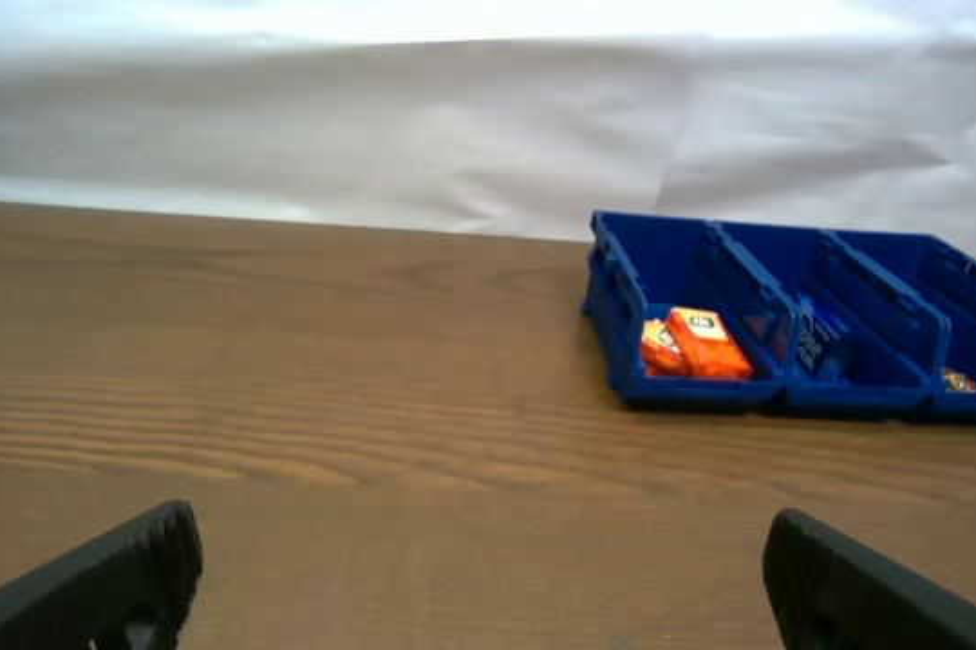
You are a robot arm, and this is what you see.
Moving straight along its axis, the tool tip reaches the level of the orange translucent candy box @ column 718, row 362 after 266 mm.
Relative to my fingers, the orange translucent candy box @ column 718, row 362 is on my right.
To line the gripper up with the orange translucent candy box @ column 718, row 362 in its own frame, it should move 143 mm to the right and 115 mm down.
